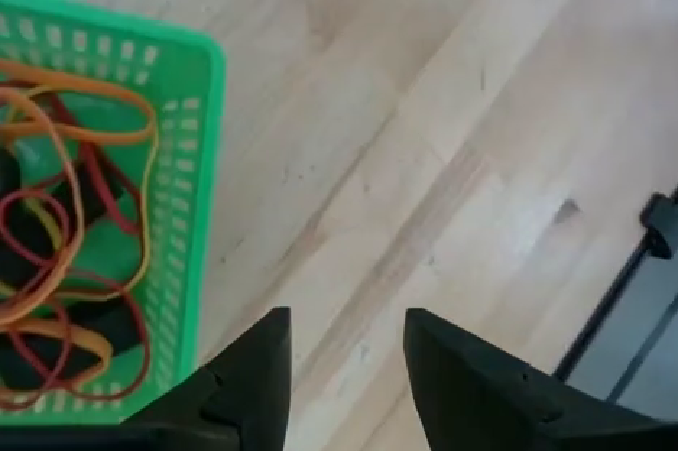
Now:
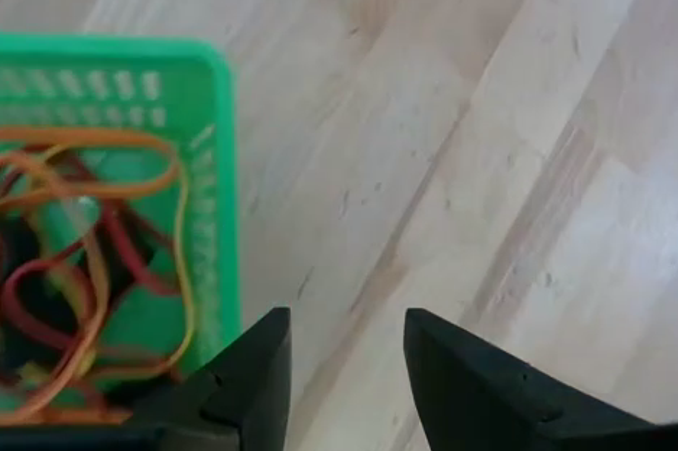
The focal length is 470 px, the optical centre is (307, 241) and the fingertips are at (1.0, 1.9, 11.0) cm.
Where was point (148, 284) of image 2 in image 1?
[116, 221]
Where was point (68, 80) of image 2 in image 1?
[78, 39]
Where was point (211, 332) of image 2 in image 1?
[168, 268]
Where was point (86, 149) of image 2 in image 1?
[67, 93]
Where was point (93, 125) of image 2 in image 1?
[79, 73]
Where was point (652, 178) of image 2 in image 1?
[517, 193]
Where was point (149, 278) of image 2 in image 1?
[118, 216]
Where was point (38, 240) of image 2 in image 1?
[20, 169]
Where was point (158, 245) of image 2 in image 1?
[124, 187]
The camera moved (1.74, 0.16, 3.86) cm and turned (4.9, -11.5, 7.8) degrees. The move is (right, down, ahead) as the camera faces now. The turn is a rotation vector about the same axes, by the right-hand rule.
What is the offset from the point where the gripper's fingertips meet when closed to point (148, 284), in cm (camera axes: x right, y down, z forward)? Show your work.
Same point in image 1: (116, 221)
Lens distortion: small
With the camera's turn undone = (116, 221) rotated by (-4.9, 11.5, -7.8) degrees = (220, 280)
Parallax in x = 220 - 148 = 72 px
Pixels from centre = 220 - 307 = -87 px
Depth = (focal length * move right - pixels from centre * move ahead) / parallax = (470 * 1.74 - (-87) * 3.86) / 72 = (817.8 - (-335.82)) / 72 = 1153.62 / 72 = 16.0 cm
Right of the camera = (x - centre x) * depth / focal length = (148 - 307) * 16.0 / 470 = -5.4 cm
Down from the camera = (y - centre y) * depth / focal length = (284 - 241) * 16.0 / 470 = 1.5 cm
Offset = (right, down, depth) - fingertips = (-5.4, 1.5, 16.0) - (1.0, 1.9, 11.0) = (-6.4, -0.4, 5.0) cm
Is that point where the fingertips would close? no
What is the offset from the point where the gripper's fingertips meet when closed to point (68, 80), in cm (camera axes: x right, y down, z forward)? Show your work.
Same point in image 1: (78, 39)
Lens distortion: small
With the camera's turn undone = (78, 39) rotated by (-4.9, 11.5, -7.8) degrees = (171, 121)
Parallax in x = 171 - 68 = 103 px
Pixels from centre = 171 - 307 = -136 px
Depth = (focal length * move right - pixels from centre * move ahead) / parallax = (470 * 1.74 - (-136) * 3.86) / 103 = (817.8 - (-524.96)) / 103 = 1342.76 / 103 = 13.0 cm
Right of the camera = (x - centre x) * depth / focal length = (68 - 307) * 13.0 / 470 = -6.6 cm
Down from the camera = (y - centre y) * depth / focal length = (80 - 241) * 13.0 / 470 = -4.5 cm
Offset = (right, down, depth) - fingertips = (-6.6, -4.5, 13.0) - (1.0, 1.9, 11.0) = (-7.6, -6.4, 2.0) cm
Is that point where the fingertips would close? no
